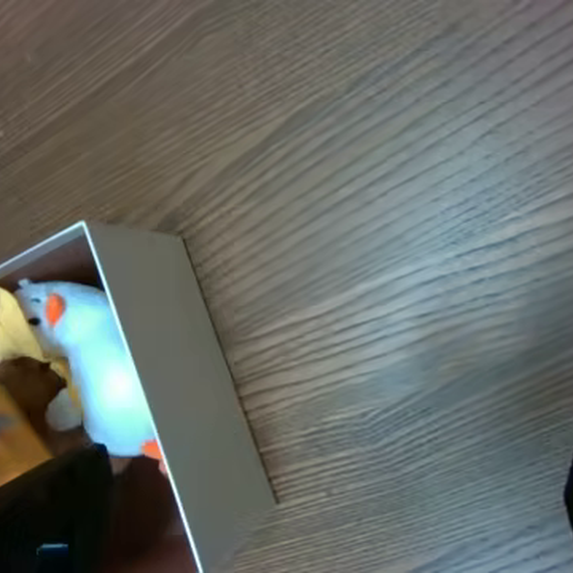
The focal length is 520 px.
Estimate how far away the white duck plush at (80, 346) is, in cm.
31.7
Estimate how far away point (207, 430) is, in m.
0.296
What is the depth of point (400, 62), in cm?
31.7
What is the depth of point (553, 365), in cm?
28.9
